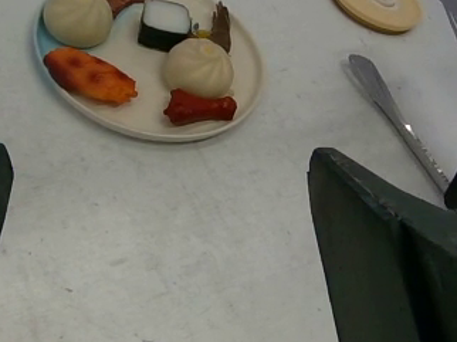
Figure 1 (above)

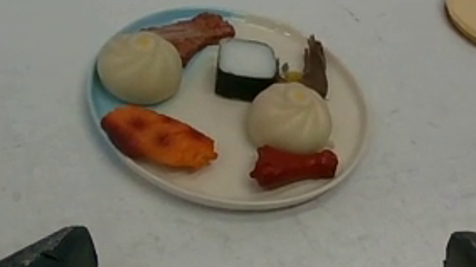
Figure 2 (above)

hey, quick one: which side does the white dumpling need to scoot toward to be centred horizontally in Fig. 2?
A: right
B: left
A
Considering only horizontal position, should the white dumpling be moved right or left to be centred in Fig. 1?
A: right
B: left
A
